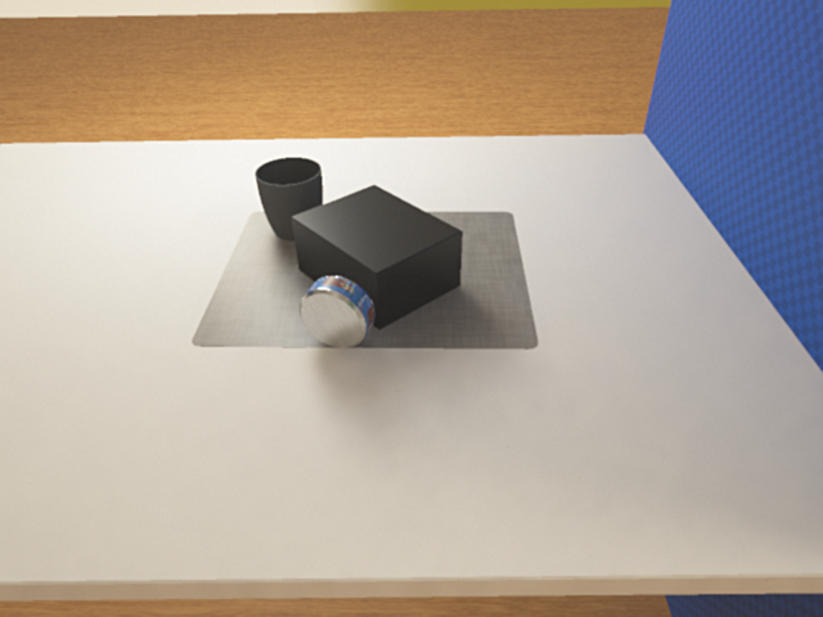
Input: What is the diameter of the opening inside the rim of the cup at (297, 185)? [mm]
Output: 92mm
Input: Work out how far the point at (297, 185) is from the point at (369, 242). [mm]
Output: 175mm
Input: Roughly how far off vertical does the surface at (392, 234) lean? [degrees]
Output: 90°
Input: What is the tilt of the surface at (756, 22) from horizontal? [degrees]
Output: 90°
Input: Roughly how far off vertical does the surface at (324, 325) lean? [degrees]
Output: 0°
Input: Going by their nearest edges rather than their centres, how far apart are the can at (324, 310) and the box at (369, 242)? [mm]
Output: 15mm
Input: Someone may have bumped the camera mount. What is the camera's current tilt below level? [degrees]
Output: 37°
